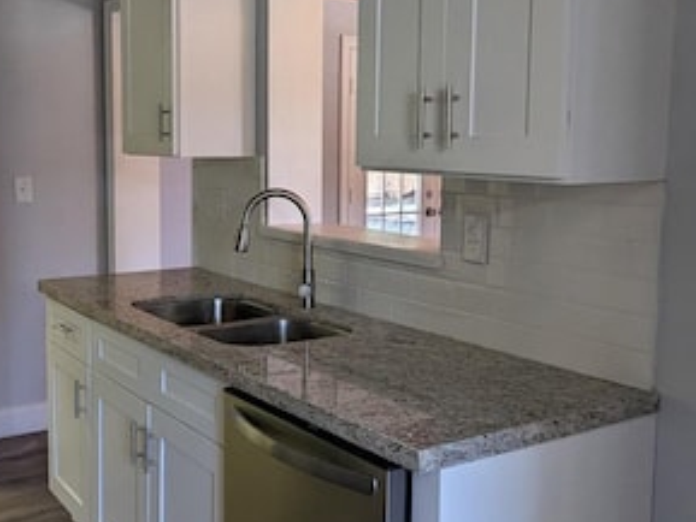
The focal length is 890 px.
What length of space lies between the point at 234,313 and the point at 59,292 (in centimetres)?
60

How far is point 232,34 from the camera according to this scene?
2950mm

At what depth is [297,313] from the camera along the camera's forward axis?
8.76 ft

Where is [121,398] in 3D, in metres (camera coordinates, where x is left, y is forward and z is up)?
(0.66, 2.55, -0.40)

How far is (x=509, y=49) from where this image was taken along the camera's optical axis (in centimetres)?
171

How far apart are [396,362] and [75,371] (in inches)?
50.1

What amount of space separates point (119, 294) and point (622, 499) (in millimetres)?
1691

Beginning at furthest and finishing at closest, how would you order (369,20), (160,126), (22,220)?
(22,220)
(160,126)
(369,20)

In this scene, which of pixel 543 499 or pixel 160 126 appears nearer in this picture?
pixel 543 499

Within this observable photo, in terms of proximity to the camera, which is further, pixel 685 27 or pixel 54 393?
pixel 54 393

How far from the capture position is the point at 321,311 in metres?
2.69

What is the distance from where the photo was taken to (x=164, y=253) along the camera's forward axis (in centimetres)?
437

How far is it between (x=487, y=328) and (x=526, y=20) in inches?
32.8

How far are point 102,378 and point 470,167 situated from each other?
1.42m

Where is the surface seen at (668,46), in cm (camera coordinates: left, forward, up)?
(-62, 178, 42)

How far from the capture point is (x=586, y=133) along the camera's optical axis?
5.45 ft

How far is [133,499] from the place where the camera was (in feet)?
8.35

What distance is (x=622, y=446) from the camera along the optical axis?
1.84 meters

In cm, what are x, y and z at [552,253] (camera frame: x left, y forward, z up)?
(-46, 206, 2)

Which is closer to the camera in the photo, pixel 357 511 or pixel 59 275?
pixel 357 511

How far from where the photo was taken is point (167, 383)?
2.30 metres

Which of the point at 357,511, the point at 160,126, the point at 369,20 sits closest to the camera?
the point at 357,511

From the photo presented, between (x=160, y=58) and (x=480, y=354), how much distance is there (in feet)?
4.96
